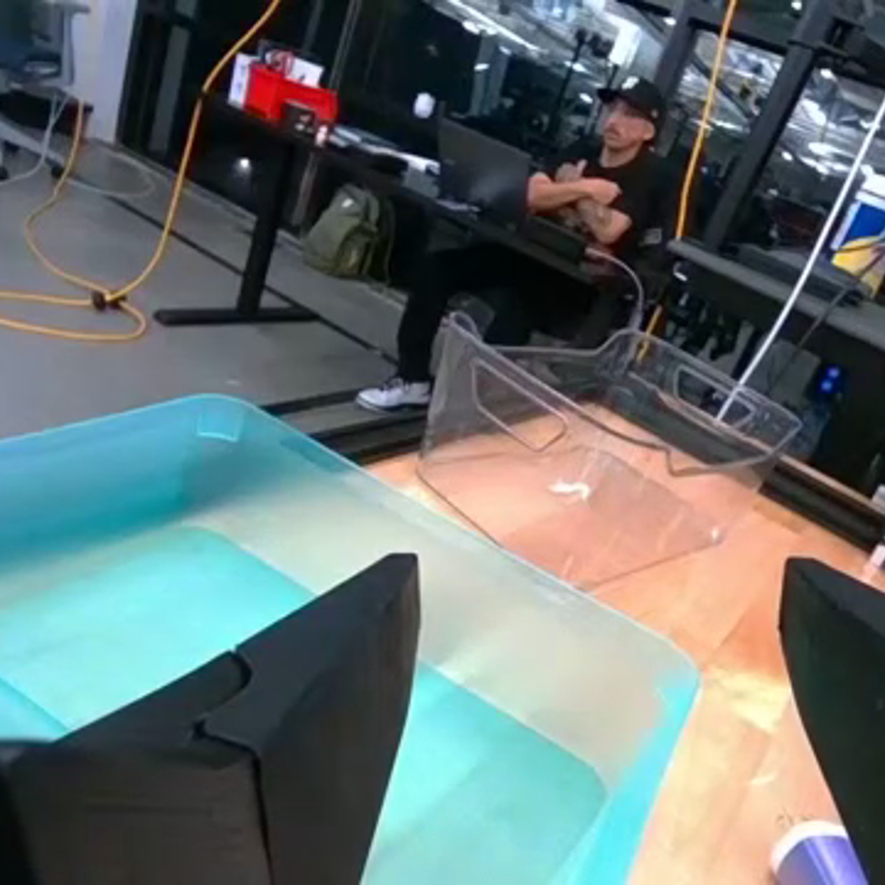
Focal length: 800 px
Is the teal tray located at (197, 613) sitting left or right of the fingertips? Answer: left
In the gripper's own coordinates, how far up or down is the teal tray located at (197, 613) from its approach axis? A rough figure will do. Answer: down: 13 cm
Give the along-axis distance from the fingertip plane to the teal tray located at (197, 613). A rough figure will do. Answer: 20 cm
